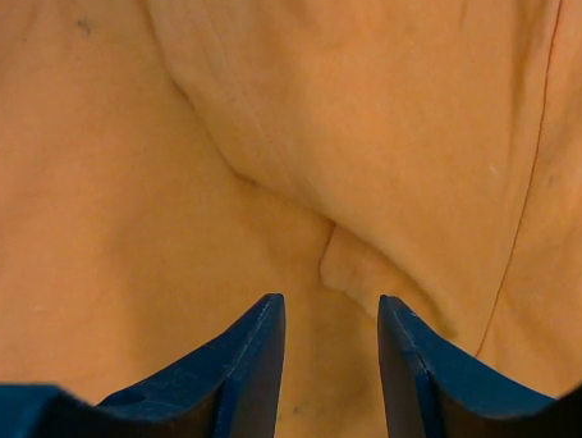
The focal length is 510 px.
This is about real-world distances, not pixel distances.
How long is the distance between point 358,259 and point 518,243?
0.215ft

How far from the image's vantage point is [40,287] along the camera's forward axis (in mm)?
197

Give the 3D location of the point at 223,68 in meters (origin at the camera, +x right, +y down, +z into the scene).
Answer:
(-0.023, -0.052, 0.179)

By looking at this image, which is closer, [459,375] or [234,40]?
[459,375]

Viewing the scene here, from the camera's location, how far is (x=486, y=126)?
0.643 ft

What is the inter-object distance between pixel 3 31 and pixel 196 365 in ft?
0.515

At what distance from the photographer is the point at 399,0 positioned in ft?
0.623

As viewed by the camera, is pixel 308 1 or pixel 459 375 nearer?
pixel 459 375

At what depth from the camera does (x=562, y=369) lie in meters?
0.201

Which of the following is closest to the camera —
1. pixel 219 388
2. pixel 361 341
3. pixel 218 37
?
pixel 219 388

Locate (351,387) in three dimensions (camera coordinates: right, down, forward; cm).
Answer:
(2.5, 7.0, 20.7)

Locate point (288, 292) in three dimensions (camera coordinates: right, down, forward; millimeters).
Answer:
(-1, 29, 201)

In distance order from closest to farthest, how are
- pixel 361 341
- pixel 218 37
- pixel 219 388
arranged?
1. pixel 219 388
2. pixel 218 37
3. pixel 361 341

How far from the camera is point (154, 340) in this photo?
0.202 meters

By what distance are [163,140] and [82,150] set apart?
29 mm

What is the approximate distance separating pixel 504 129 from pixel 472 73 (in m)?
0.026

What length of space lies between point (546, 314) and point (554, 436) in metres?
0.187

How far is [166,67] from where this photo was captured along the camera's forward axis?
0.603ft

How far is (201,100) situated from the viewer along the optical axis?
0.586 feet

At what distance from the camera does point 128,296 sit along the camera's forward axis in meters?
0.199

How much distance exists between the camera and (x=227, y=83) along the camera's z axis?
18.0cm

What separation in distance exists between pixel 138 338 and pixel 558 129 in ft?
0.603

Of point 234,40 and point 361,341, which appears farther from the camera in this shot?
point 361,341
